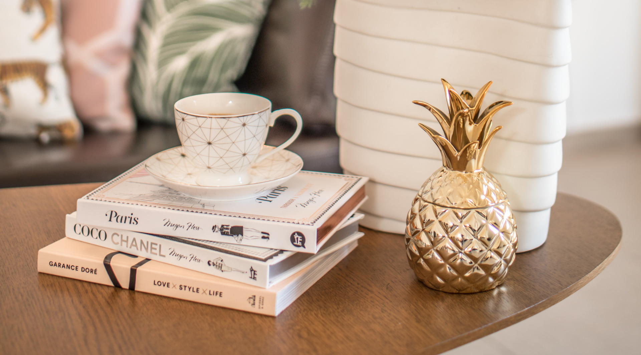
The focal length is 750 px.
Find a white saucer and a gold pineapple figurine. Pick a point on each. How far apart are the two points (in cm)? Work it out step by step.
White saucer: pixel (187, 184), depth ≈ 65.1 cm
Gold pineapple figurine: pixel (461, 204), depth ≈ 61.0 cm
Offset across the image ≈ 22.9 cm
Depth offset = 65.1 - 61.0 = 4.1 cm
Straight-line distance = sqrt(offset across the image^2 + depth offset^2) = sqrt(22.9^2 + 4.1^2) = 23.3 cm
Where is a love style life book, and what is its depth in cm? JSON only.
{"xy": [179, 277], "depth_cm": 62.5}
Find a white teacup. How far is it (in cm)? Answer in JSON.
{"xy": [227, 133], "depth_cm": 64.9}
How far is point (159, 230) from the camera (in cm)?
64.6
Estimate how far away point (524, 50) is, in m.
0.650
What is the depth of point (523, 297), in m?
0.631
